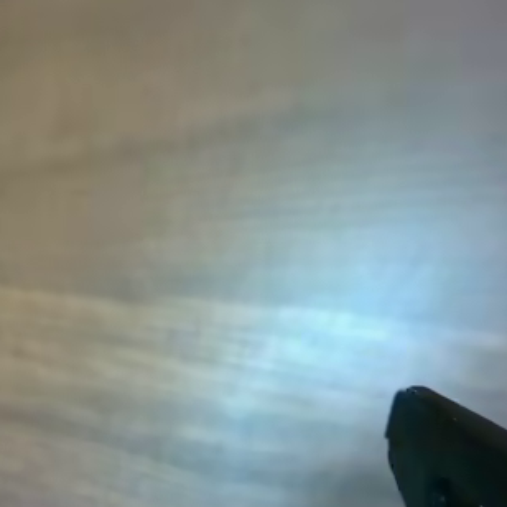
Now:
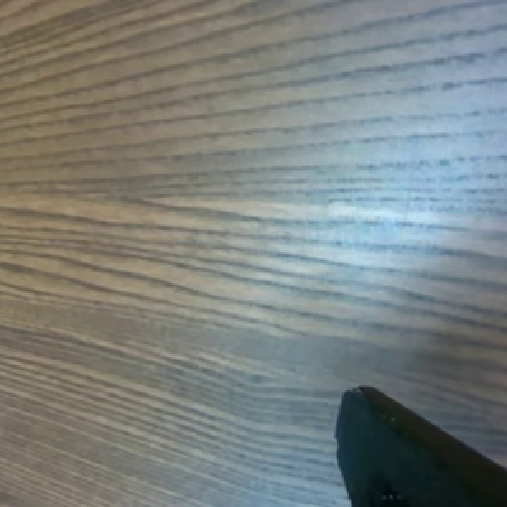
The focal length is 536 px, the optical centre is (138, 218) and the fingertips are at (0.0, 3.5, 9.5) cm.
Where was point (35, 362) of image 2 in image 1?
[26, 437]
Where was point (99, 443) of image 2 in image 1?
out of view
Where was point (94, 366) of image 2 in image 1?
[81, 437]
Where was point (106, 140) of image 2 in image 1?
[104, 250]
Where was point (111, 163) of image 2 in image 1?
[107, 269]
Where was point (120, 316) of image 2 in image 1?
[108, 396]
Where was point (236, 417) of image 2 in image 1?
[207, 478]
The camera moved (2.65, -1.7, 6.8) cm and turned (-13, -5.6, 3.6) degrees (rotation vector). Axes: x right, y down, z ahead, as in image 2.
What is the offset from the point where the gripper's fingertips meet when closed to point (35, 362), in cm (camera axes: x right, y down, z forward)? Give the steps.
In image 1: (26, 437)
Lens distortion: small
Without the rotation = (26, 437) rotated by (13, 5.6, -3.6) degrees = (94, 307)
Parallax in x = 94 - 35 = 59 px
Pixels from centre = 94 - 138 = -44 px
Depth = (focal length · move right - pixels from centre · move ahead) / parallax = (536 · 2.65 - (-44) · 6.8) / 59 = (1420.4 - (-299.2)) / 59 = 1719.6 / 59 = 29.1 cm
Right of the camera = (x - centre x) · depth / focal length = (35 - 138) · 29.1 / 536 = -5.6 cm
Down from the camera = (y - centre y) · depth / focal length = (362 - 218) · 29.1 / 536 = 7.8 cm
Offset = (right, down, depth) - fingertips = (-5.6, 7.8, 29.1) - (0.0, 3.5, 9.5) = (-5.6, 4.3, 19.6) cm
Between the fingers? no
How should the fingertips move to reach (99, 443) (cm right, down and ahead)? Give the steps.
In image 1: out of view, so can't triangulate
Depth ≈ 26.1 cm
Right of the camera = (x - centre x) · depth / focal length = (99 - 138) · 26.1 / 536 = -1.9 cm
Down from the camera = (y - centre y) · depth / focal length = (443 - 218) · 26.1 / 536 = 11.0 cm
Offset = (right, down, depth) - fingertips = (-1.9, 11.0, 26.1) - (0.0, 3.5, 9.5) = (-1.9, 7.5, 16.6) cm
Between the fingers? no
